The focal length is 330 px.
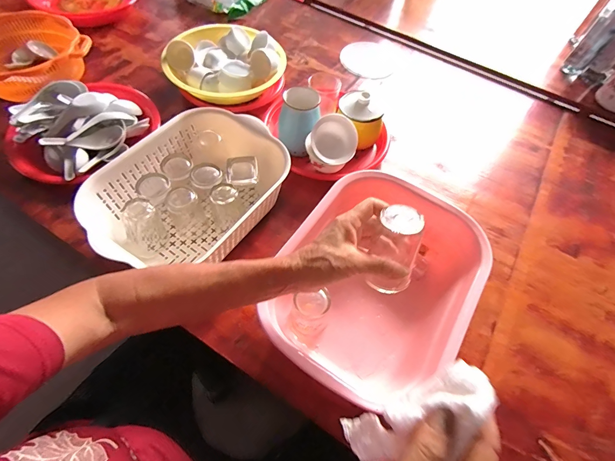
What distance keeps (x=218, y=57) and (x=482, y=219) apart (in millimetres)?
628

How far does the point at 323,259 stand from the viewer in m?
0.32

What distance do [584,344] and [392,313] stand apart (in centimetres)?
29.2

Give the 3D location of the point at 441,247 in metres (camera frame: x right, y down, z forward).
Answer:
(0.212, 0.027, 0.518)

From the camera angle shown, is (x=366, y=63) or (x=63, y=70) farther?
(x=366, y=63)

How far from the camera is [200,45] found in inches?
28.59

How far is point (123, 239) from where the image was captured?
1.746 ft

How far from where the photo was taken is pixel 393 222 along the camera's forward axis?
32.3 cm

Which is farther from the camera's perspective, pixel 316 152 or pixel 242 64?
pixel 242 64

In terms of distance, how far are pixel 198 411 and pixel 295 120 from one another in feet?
2.40

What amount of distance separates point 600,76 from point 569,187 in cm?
40.7

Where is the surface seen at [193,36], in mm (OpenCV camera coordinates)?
(-258, -437, 740)

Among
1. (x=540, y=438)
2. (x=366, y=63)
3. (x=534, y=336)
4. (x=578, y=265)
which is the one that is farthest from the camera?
(x=366, y=63)

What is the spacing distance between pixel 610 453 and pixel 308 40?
0.99 meters

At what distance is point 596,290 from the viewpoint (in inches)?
21.46

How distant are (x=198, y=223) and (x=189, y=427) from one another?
1.203ft

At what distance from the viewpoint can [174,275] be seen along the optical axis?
1.037 feet

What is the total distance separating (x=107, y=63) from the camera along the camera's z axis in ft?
2.57

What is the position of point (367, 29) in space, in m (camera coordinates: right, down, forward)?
(0.167, -0.561, 0.916)

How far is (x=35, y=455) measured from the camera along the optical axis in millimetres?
256

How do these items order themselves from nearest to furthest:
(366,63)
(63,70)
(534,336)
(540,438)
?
(540,438)
(534,336)
(63,70)
(366,63)

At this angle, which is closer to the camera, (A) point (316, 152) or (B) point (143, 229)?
(B) point (143, 229)

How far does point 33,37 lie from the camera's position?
0.74 meters
